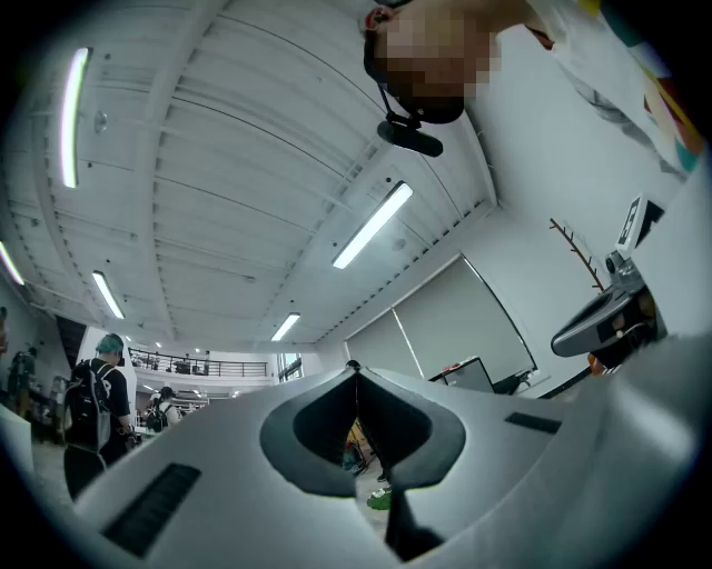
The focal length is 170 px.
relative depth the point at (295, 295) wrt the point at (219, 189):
165 centimeters
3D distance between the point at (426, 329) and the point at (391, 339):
84 centimeters
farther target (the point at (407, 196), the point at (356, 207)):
The point at (356, 207)
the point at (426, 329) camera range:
299 centimeters
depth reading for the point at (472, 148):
138 centimeters
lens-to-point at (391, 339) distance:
351 centimeters
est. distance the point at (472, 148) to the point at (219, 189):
273 centimeters
